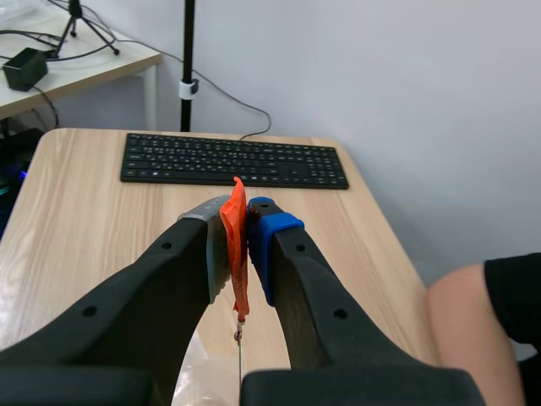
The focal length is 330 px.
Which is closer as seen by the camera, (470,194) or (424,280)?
(470,194)

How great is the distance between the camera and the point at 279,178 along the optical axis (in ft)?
2.02

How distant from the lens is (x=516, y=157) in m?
0.61

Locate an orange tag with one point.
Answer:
(237, 254)

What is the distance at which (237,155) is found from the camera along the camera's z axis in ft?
2.06

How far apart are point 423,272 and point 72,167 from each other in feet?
2.71

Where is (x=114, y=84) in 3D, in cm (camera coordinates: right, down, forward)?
(-44.4, -32.3, 90.6)

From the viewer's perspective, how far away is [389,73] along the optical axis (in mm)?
635

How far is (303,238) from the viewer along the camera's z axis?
0.311ft

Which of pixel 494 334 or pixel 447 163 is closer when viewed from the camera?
pixel 494 334

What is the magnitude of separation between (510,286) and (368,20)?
49.4cm

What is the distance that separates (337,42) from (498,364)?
589mm

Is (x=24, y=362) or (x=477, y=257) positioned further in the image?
(x=477, y=257)

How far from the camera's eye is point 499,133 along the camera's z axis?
60.0 cm

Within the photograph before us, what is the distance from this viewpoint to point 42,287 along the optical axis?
39.8 centimetres

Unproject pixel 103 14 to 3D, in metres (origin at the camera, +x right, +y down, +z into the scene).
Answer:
(-0.460, -0.499, 0.874)

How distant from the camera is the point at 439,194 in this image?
719 mm

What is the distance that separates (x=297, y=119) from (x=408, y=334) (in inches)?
20.56
